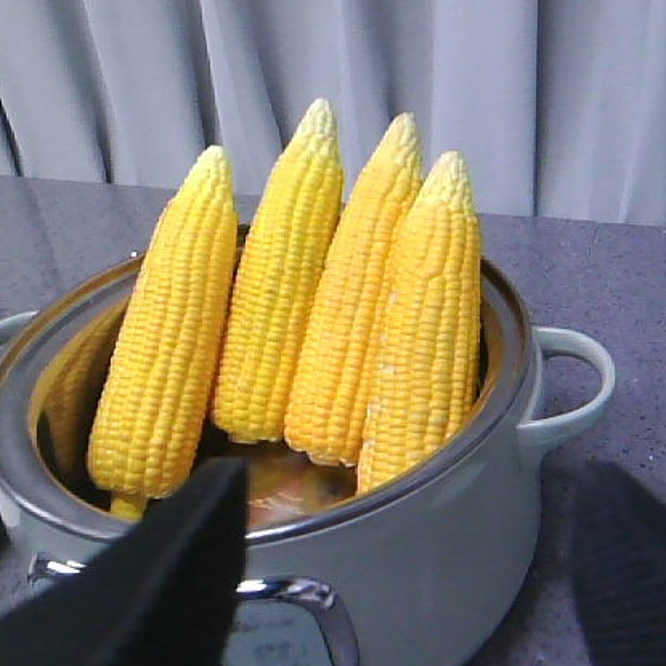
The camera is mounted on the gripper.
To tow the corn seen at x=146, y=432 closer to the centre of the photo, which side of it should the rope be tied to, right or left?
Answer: Right
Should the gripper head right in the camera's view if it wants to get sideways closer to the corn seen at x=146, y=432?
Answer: No
